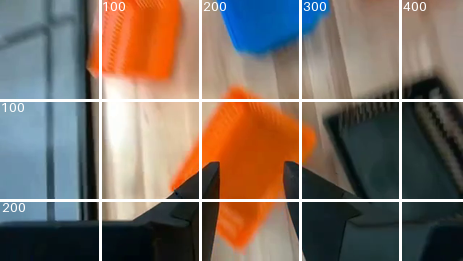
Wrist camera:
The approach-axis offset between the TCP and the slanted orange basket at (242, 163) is 19 cm.
